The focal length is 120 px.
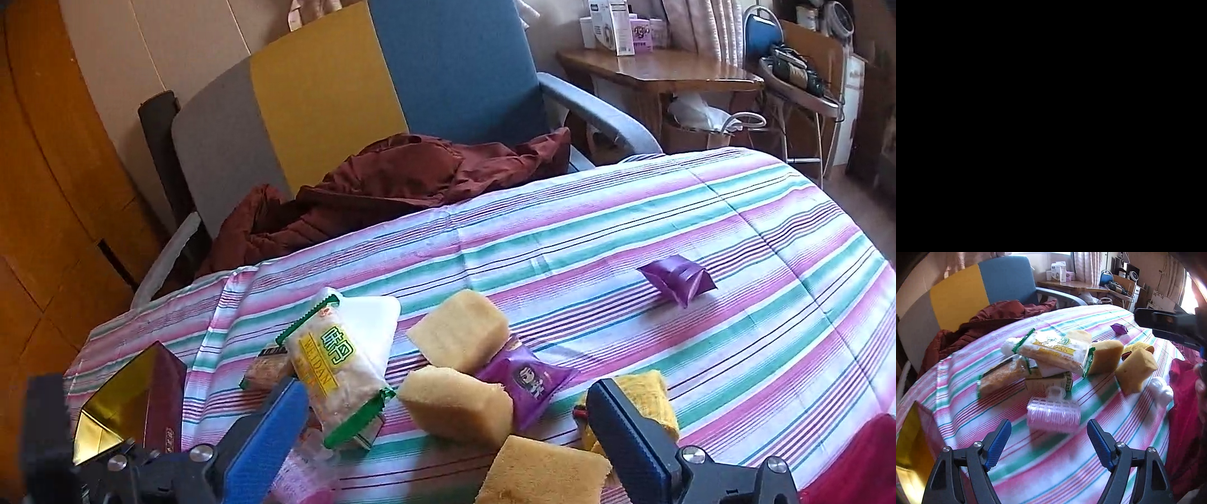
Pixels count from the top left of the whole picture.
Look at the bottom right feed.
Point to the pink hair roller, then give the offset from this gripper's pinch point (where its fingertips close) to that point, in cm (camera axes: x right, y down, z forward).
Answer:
(1053, 415), offset (0.5, -0.1, 0.7)

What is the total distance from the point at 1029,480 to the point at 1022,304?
37.92 inches

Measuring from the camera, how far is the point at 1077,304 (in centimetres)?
51.6

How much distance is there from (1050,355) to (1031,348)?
2.8 centimetres

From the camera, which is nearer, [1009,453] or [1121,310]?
[1009,453]

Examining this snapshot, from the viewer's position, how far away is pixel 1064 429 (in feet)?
0.46

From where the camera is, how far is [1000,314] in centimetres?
37.0

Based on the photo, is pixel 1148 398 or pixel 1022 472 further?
pixel 1148 398

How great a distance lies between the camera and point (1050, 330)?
0.30 meters

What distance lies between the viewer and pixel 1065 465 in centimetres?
12.9

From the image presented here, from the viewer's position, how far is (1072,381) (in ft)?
0.59

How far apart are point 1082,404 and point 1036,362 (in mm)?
94

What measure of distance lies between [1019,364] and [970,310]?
0.75 m

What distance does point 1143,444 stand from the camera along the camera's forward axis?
0.431 ft

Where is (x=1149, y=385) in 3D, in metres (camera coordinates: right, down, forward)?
(0.220, -0.005, 0.195)

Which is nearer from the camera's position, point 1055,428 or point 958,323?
point 1055,428

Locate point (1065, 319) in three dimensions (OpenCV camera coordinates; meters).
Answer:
(0.053, -0.218, 0.336)

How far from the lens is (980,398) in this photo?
18.4cm

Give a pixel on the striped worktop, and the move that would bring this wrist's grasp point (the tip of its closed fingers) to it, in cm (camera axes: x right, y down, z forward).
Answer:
(1031,474), offset (-2.1, 7.7, -0.9)
